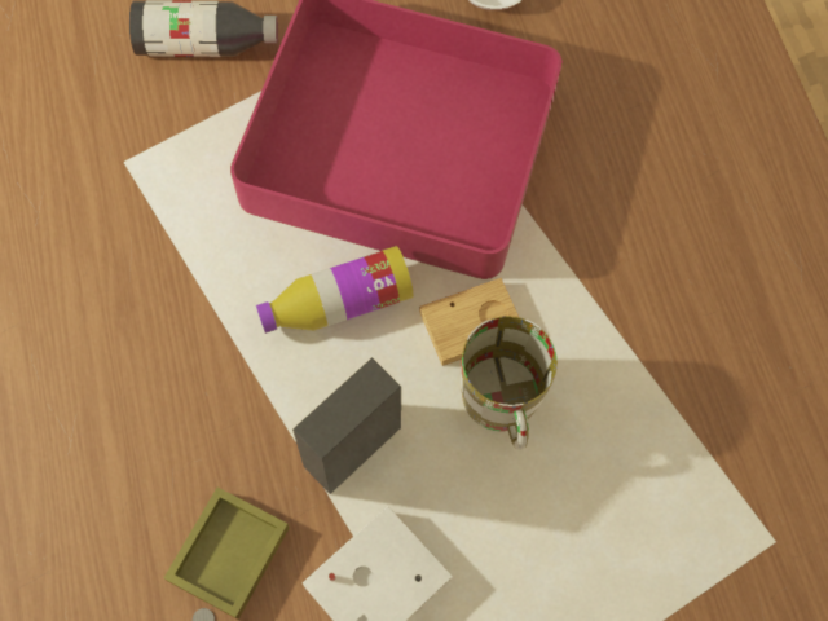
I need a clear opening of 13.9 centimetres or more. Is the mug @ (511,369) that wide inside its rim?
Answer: No.
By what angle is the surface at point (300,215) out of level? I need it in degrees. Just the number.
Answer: 90
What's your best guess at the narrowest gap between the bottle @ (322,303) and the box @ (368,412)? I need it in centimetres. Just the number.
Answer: 8.3
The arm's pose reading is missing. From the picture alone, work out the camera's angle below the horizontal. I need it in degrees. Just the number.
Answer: 68
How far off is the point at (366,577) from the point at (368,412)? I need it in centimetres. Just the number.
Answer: 16.8
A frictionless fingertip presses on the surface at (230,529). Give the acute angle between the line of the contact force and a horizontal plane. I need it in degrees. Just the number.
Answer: 90
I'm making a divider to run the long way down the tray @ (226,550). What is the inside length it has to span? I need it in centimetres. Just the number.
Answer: 8.1
